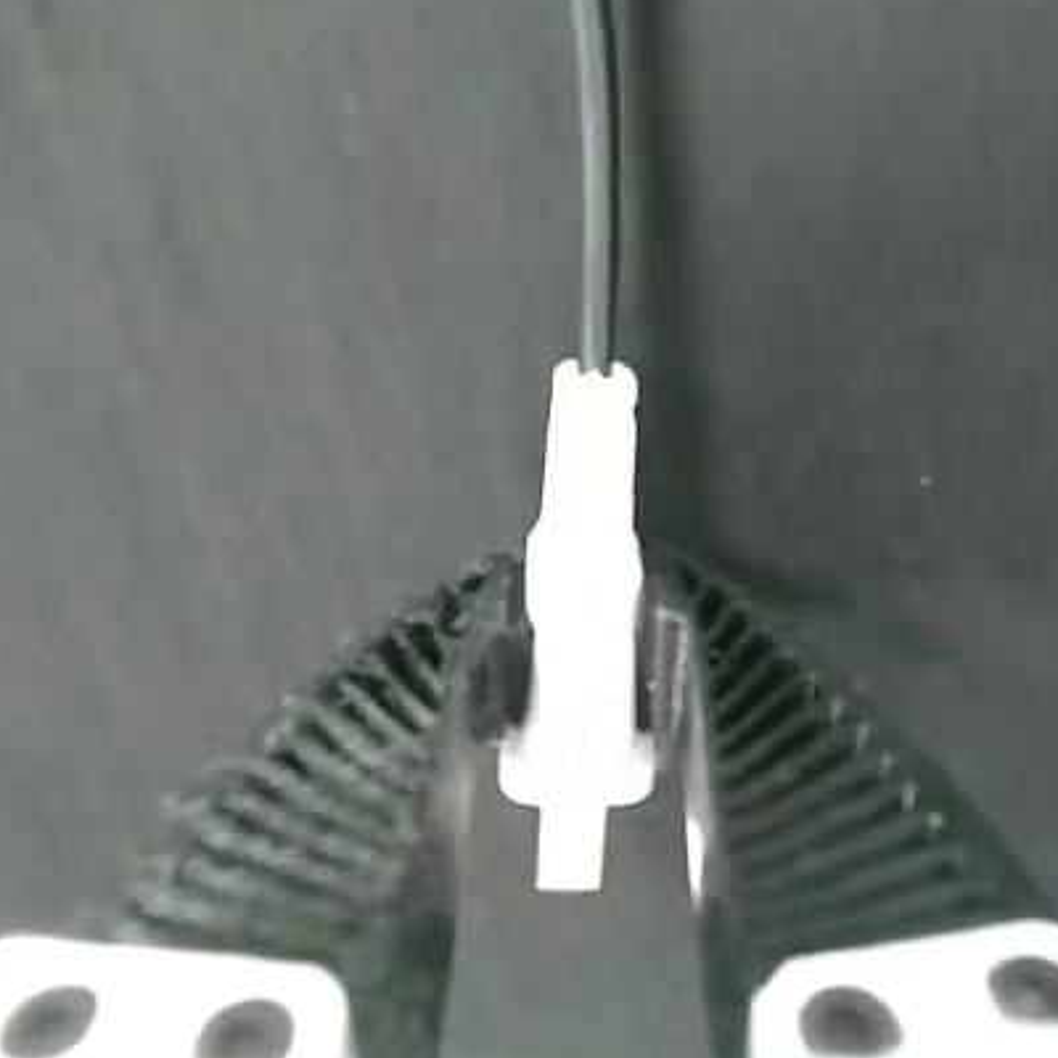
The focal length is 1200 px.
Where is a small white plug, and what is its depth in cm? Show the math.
Position in the image: (575, 763)
Endpoints: (576, 366), (576, 890)
Size in the image = 890 - 366 = 524 px
True size ≈ 5.3 cm
Distance = focal length · true size / size in the image = 1200 · 5.3 / 524 = 12.1 cm
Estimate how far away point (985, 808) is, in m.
0.124
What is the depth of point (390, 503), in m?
0.119
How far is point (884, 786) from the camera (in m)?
0.093
